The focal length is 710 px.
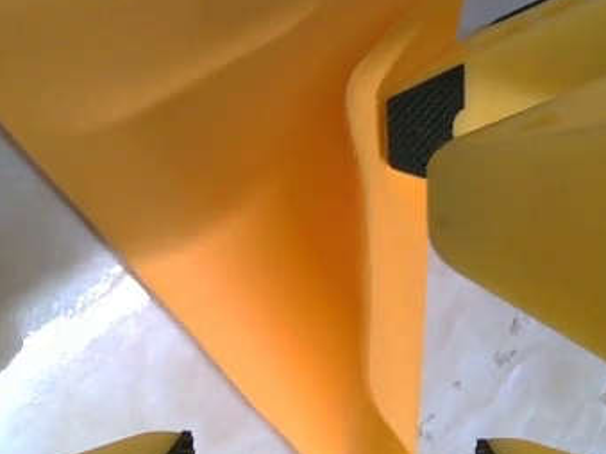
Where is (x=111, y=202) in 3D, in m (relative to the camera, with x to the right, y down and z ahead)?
(-0.030, -0.004, 0.114)

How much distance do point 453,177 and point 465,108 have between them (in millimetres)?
47

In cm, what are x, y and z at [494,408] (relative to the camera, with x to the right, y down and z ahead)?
(5.8, 5.5, 21.3)

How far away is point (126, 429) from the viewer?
12.5cm

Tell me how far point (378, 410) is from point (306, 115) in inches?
2.99

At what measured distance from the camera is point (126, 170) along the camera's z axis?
0.114 meters

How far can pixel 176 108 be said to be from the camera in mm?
118

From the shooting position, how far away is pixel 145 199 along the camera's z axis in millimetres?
117

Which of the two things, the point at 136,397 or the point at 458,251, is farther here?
the point at 136,397

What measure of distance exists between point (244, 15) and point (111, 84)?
1.09 inches

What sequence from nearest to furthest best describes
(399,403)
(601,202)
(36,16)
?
1. (601,202)
2. (36,16)
3. (399,403)

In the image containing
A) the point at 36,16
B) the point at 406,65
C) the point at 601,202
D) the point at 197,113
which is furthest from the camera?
the point at 406,65

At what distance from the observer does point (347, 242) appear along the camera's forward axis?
153mm

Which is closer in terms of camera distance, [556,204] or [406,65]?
[556,204]

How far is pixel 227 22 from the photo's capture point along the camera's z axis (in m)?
0.121

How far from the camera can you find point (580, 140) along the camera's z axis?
0.238 feet

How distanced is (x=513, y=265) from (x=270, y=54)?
2.59 inches

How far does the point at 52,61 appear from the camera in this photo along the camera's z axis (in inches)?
4.04

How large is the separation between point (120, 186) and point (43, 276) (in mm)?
18

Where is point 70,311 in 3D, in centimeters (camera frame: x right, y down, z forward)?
(-3.7, 1.3, 11.3)

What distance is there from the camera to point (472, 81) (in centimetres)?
12.7

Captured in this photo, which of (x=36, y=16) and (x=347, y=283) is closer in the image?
(x=36, y=16)
